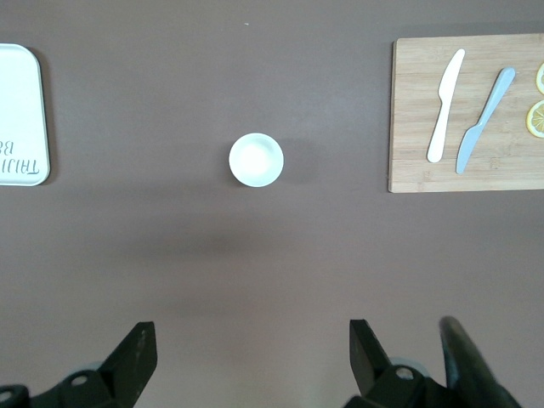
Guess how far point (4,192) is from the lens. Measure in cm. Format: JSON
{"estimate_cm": 55.7}
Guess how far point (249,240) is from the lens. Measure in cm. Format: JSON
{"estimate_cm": 57.0}
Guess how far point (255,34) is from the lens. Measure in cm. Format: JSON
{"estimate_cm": 50.9}
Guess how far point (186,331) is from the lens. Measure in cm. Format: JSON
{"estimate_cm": 60.2}
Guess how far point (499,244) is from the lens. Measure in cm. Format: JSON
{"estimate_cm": 56.8}
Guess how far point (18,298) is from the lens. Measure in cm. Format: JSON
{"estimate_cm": 59.2}
